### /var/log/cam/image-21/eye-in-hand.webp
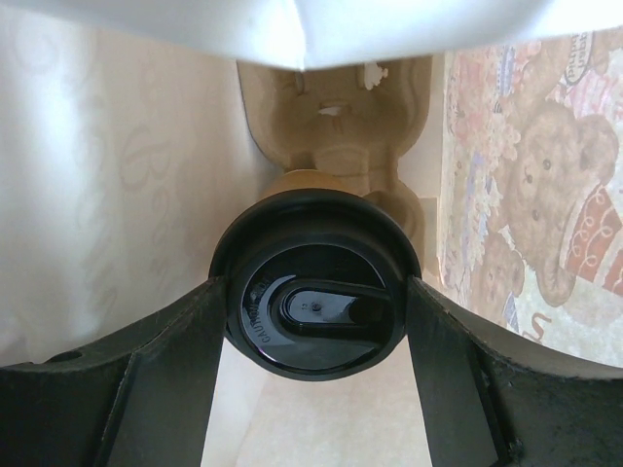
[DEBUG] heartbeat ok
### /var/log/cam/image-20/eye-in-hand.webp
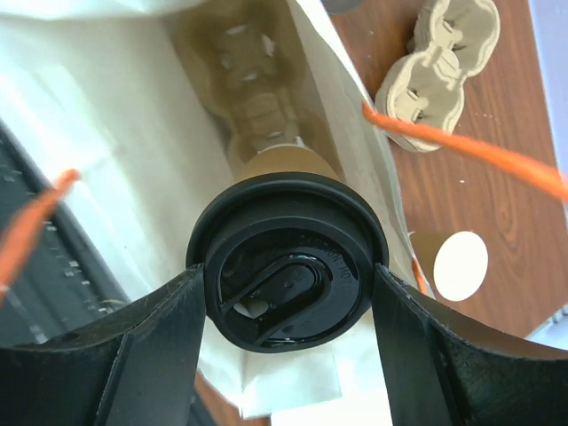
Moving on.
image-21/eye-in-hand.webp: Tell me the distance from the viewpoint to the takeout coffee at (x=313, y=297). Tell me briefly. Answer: Estimated at 14.3 centimetres.
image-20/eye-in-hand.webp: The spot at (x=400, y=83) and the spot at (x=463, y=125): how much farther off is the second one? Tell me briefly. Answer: Roughly 12.9 centimetres farther from the camera.
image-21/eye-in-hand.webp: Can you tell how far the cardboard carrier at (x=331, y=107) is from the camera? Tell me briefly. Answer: 22.5 centimetres from the camera.
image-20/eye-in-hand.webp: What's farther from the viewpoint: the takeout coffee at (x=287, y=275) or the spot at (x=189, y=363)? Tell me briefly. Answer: I think the takeout coffee at (x=287, y=275).
